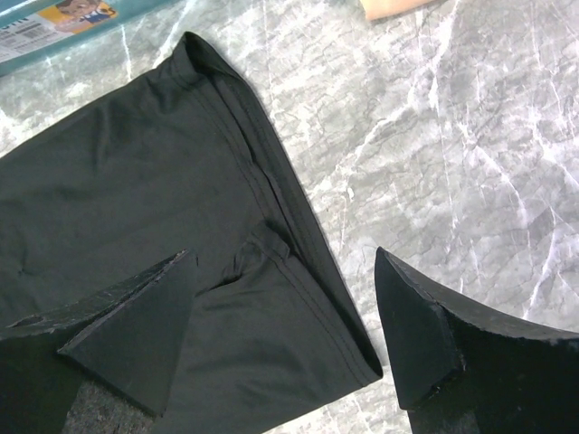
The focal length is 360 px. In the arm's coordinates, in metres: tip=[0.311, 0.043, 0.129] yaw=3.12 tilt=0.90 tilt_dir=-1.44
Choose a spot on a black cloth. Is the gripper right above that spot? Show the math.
Black cloth: pixel (172, 165)
Going straight down, the gripper lands at: (321, 241)
Gap right in the image ≈ -0.120 m
Gap up in the image ≈ 0.059 m
Image right, in the arm's axes = (cos(yaw), sin(yaw)) = (cos(3.12), sin(3.12)) = (-1.000, 0.022)
Image up, in the arm's axes = (-sin(yaw), cos(yaw)) = (-0.022, -1.000)
Move = gap right × image right + gap up × image up = -0.120 × (-1.000, 0.022) + 0.059 × (-0.022, -1.000) = (0.119, -0.062) m
Goal = tip + move = (0.311, 0.043) + (0.119, -0.062) = (0.430, -0.019) m
Distance to move = √(0.119² + (-0.062)²) = 0.134 m
Lined up (within 0.02 m)? 0.134 ≥ 0.02, so no
